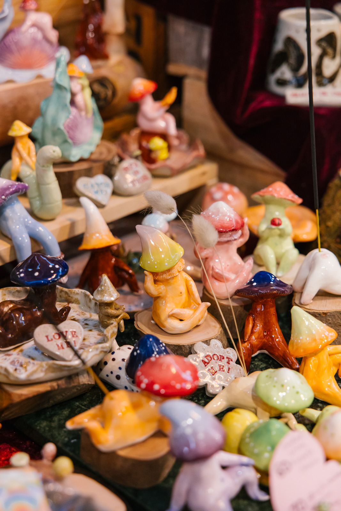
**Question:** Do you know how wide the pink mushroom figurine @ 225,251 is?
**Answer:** 4.8 cm.

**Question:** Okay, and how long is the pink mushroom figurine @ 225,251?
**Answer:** 8.5 cm.

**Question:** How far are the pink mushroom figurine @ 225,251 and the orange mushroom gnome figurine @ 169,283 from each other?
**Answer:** 8.0 cm.

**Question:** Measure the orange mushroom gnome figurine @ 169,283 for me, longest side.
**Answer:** 9.4 cm.

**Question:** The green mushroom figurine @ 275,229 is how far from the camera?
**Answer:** 76.3 cm.

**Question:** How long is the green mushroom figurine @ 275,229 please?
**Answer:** 8.9 cm.

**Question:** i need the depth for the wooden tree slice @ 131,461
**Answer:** 57.5 cm.

